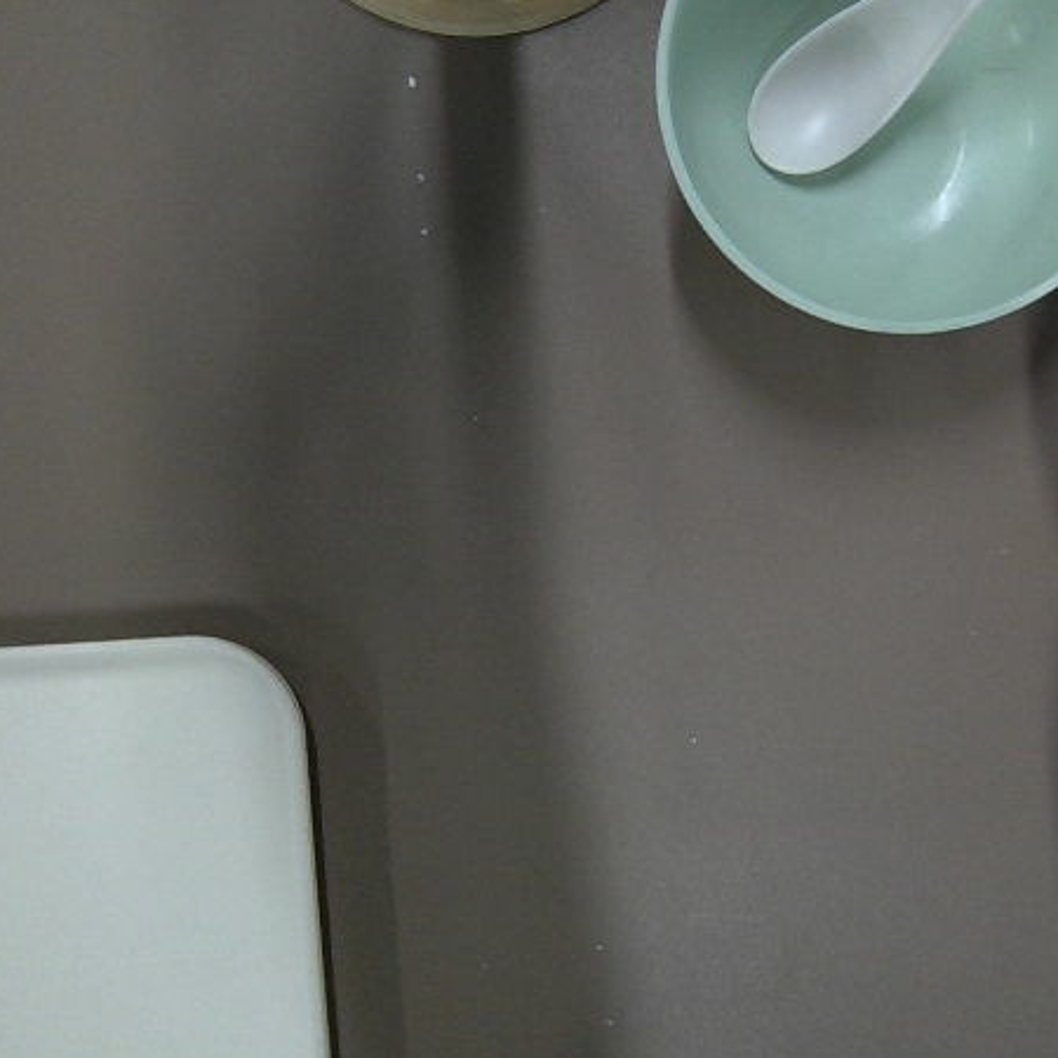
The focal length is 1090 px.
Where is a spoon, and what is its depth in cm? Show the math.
Location: (845, 78)
Endpoints: (859, 3), (927, 72)
Size in pixels = √((927 − 859)² + (72 − 3)²) = 97 px
Actual size ≈ 2.8 cm
Distance from the camera = focal length × actual size ÷ size in pixels = 1090 × 2.8 ÷ 97 = 31.5 cm
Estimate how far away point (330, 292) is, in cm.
34.5
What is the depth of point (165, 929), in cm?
35.5
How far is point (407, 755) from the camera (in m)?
0.352
